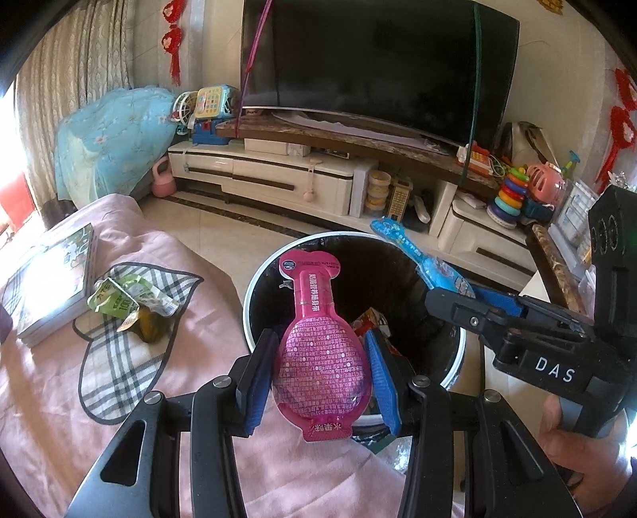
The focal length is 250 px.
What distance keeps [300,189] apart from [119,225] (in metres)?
0.79

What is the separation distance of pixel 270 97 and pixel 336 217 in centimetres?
70.8

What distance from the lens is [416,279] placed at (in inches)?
10.12

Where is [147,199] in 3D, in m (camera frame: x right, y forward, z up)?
(-1.155, 1.282, 0.484)

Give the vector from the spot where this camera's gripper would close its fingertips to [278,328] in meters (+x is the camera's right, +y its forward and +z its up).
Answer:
(-0.043, 0.109, -0.020)

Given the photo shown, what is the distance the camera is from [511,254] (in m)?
0.80

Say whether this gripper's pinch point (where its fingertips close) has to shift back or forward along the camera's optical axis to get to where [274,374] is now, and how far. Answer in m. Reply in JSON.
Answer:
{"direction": "back", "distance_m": 0.027}

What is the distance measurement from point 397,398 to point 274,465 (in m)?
0.12

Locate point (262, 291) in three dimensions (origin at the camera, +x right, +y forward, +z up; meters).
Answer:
(-0.056, 0.225, -0.018)

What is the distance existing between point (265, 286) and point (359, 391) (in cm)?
15.5

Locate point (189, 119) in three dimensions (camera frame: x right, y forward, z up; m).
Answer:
(-0.779, 1.086, 0.903)

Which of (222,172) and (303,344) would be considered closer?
(303,344)

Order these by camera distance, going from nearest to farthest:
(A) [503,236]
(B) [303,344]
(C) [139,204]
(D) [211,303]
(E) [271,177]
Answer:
(B) [303,344] → (D) [211,303] → (A) [503,236] → (E) [271,177] → (C) [139,204]

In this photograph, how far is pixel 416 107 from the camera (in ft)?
2.58

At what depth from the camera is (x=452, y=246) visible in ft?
3.00

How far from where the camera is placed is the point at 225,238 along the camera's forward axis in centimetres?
106.0

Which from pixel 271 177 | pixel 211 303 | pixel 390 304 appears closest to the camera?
pixel 211 303

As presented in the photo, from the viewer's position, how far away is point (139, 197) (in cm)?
118.2

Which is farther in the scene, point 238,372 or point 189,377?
point 189,377

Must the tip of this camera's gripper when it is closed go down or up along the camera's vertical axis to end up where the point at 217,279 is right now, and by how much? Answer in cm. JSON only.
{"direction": "up", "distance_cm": 2.7}

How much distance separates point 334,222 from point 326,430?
3.375ft

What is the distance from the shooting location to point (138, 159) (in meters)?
1.02

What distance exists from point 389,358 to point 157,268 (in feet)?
0.90

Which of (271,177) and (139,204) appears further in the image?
(139,204)

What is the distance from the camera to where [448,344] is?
20.9cm

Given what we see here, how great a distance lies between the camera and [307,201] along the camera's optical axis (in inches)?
40.87

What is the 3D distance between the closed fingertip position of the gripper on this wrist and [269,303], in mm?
114
